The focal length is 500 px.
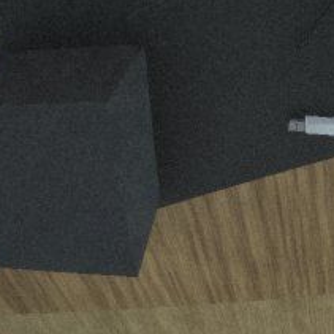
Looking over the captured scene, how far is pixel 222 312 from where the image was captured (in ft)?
4.801

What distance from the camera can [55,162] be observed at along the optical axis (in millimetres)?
302

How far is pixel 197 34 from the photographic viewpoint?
1.108 feet

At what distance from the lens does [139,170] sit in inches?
13.84

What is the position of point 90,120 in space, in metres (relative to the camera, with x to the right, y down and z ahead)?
(-0.043, -0.026, 0.281)

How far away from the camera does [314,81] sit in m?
0.340

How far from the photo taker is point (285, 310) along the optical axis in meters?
1.415

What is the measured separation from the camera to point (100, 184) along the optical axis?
1.004 ft

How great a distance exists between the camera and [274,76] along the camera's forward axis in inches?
13.57

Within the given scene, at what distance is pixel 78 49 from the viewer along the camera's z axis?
353 millimetres
